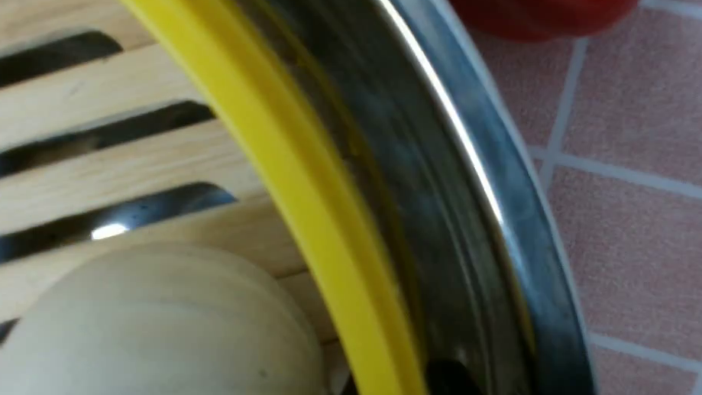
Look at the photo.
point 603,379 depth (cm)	17
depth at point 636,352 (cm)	16
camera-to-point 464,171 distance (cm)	9
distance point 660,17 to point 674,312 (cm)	7
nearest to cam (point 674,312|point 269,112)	point 269,112
